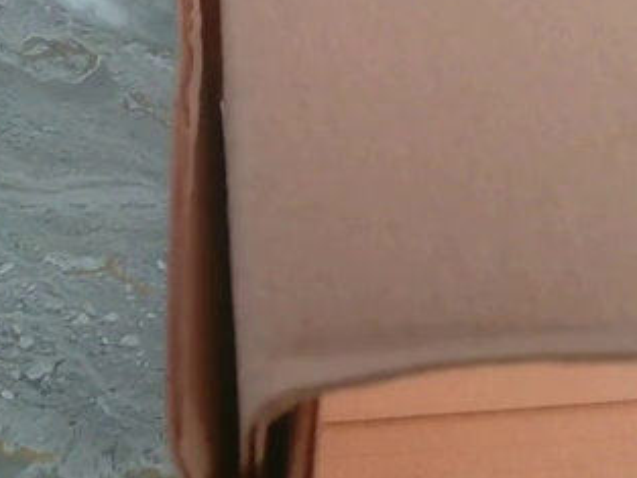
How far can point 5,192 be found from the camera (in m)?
0.199

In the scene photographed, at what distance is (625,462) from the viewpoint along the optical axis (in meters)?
0.140

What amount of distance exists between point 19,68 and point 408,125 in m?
0.182

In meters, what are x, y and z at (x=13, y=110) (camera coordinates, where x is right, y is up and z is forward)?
(-0.083, 0.035, 0.212)

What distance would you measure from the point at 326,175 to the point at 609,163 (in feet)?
0.072

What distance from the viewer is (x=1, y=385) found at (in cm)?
17.7

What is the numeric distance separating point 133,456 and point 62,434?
17mm

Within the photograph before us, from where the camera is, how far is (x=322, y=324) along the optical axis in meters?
0.059

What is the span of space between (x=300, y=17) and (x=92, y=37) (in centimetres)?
18.0

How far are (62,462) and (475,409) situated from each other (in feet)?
0.307

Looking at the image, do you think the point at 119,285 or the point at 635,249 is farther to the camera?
the point at 119,285

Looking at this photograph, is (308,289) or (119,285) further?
(119,285)

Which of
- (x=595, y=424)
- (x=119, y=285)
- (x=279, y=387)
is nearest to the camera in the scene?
(x=279, y=387)

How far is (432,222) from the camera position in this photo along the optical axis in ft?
0.203

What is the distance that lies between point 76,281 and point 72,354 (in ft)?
0.063

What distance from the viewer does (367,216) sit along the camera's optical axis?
6.2 cm

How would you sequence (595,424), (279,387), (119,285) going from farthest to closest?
(119,285) → (595,424) → (279,387)

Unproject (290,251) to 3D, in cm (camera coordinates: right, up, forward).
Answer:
(-0.2, -0.1, 6.1)

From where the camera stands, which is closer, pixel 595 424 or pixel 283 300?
pixel 283 300

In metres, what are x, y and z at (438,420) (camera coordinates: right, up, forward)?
(0.020, -0.031, 0.139)

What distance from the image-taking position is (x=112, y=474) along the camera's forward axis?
177 mm

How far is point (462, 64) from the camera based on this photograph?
68 mm

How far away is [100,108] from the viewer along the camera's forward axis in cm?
22.2
